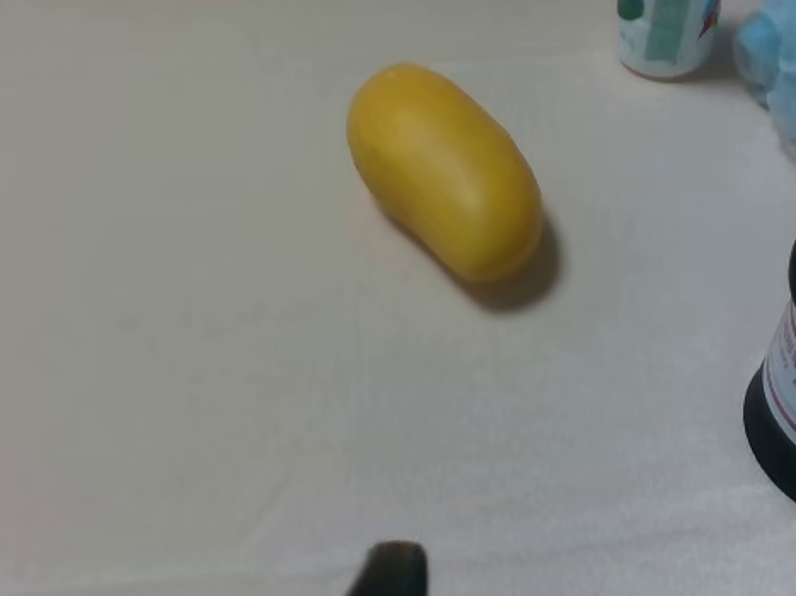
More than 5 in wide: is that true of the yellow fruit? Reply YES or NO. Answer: NO
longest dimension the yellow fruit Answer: 4.1 in
